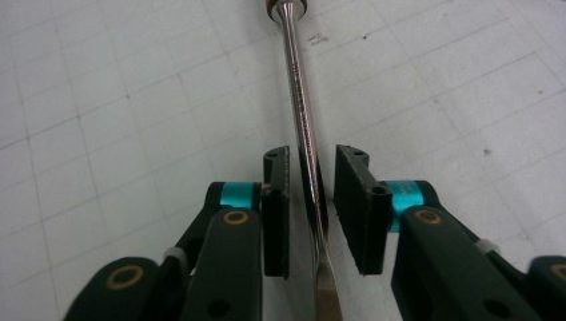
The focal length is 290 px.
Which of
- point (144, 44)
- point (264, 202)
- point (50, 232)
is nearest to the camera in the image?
point (264, 202)

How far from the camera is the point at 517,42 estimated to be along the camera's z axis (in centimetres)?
12.3

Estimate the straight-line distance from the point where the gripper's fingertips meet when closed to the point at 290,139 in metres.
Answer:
0.02

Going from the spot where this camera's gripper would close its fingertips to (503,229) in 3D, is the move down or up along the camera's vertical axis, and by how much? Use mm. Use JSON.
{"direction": "down", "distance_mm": 18}

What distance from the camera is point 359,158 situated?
8.5cm

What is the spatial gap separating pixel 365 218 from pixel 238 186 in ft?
0.11

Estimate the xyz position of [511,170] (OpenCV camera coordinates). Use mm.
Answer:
(87, 4, 109)

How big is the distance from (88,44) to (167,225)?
98 millimetres

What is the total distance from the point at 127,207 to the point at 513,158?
15.2cm

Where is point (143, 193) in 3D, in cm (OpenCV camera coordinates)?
(-5.6, 1.3, 11.7)

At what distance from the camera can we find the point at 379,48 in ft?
0.42

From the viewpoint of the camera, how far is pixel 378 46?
0.13 meters

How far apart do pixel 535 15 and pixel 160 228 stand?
182 millimetres

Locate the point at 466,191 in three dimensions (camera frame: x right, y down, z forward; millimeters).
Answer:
(69, 12, 108)

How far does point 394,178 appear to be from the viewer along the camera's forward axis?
0.11 m

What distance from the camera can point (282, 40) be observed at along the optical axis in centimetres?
13.1

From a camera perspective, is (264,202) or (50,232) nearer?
(264,202)

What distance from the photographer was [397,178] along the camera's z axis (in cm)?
11.1

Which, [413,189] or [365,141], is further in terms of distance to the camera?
[365,141]

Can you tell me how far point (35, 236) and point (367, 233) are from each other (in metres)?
0.13

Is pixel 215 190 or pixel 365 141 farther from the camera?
pixel 365 141

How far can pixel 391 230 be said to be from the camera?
72 millimetres

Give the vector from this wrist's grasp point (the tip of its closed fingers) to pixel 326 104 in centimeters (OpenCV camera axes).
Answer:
(0.9, -3.0, 0.9)

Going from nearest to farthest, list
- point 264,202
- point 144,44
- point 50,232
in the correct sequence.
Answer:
point 264,202, point 50,232, point 144,44

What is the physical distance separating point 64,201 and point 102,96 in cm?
4.8

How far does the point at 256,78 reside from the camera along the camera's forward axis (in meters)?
0.13

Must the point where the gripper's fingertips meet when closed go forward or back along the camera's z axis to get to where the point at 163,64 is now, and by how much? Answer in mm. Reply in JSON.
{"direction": "forward", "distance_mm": 20}
